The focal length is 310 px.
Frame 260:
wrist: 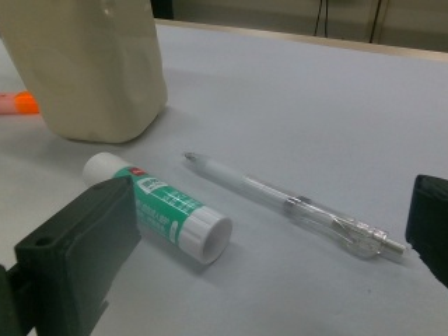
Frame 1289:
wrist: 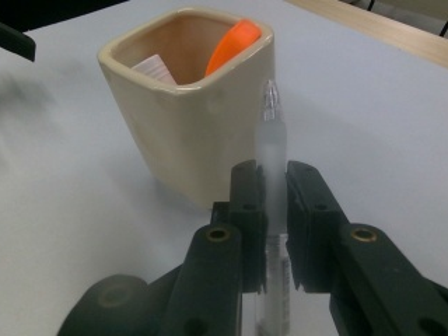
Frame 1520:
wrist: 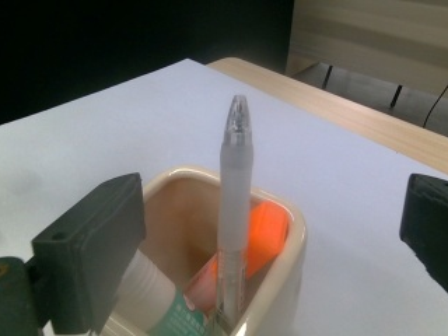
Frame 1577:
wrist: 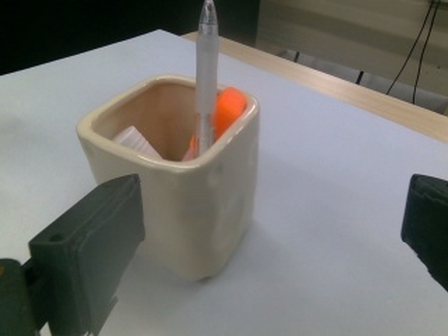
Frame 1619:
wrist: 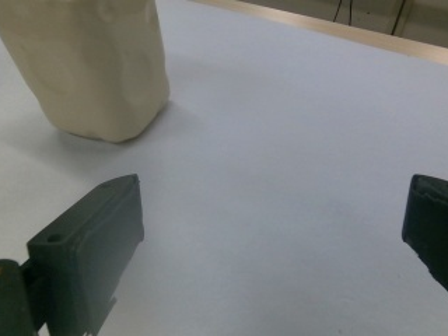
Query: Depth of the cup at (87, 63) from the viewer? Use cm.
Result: 18.5 cm.
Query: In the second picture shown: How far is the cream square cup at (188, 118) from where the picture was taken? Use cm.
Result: 15.1 cm.
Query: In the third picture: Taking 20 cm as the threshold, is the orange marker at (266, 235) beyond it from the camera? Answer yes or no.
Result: No.
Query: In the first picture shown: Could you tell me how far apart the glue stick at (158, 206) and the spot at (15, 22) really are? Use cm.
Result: 14.1 cm.
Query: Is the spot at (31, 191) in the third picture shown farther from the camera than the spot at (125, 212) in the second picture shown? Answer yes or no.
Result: Yes.
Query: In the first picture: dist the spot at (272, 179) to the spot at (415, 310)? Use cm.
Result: 10.3 cm.
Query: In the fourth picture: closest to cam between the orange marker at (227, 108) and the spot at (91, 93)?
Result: The orange marker at (227, 108).
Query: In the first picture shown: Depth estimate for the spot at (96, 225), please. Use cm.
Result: 7.3 cm.
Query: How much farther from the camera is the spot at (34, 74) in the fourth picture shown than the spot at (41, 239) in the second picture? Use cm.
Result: 23.0 cm.
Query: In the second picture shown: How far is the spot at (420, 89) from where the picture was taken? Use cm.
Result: 28.5 cm.
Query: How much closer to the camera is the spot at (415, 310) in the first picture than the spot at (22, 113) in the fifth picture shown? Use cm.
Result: 14.9 cm.
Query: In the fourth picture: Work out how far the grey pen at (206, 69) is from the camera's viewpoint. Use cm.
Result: 15.3 cm.
